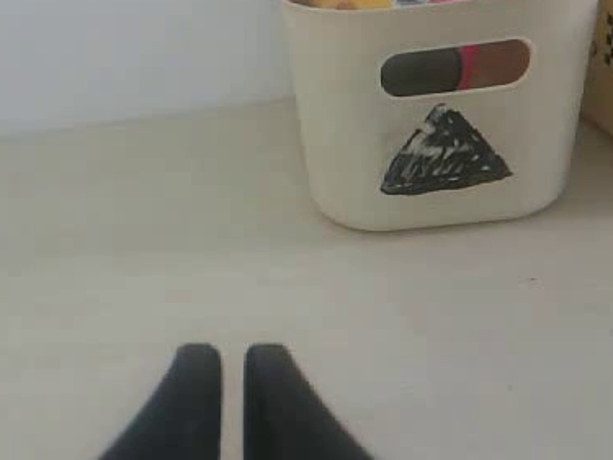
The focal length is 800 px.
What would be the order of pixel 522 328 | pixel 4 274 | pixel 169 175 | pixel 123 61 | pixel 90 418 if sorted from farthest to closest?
pixel 123 61
pixel 169 175
pixel 4 274
pixel 522 328
pixel 90 418

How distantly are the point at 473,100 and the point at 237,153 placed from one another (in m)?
0.23

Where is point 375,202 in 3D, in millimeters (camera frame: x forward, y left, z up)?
(479, -40, 16)

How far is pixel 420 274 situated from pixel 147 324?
0.15 metres

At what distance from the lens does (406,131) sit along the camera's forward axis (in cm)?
44.9

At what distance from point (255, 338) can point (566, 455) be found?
158mm

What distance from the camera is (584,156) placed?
1.831ft

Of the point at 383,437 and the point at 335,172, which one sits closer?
the point at 383,437

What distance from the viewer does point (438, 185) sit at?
471mm

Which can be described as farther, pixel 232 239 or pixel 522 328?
pixel 232 239

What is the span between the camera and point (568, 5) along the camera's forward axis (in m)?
0.41

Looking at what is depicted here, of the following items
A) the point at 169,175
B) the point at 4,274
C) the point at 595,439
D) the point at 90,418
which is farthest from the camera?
the point at 169,175

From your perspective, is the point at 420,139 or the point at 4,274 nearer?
the point at 420,139

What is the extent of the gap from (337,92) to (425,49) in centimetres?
5.2

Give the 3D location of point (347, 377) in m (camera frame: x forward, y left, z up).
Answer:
(0.392, -0.019, -0.071)

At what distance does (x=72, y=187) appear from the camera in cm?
58.8

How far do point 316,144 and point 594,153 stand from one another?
0.666ft

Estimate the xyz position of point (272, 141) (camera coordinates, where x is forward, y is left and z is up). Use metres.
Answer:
(0.625, 0.027, 0.069)

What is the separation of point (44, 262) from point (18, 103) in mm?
207

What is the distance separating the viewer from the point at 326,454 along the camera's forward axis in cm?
8.5

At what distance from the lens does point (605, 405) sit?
1.203 feet

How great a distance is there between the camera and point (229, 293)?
458 millimetres

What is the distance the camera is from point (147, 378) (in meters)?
0.40
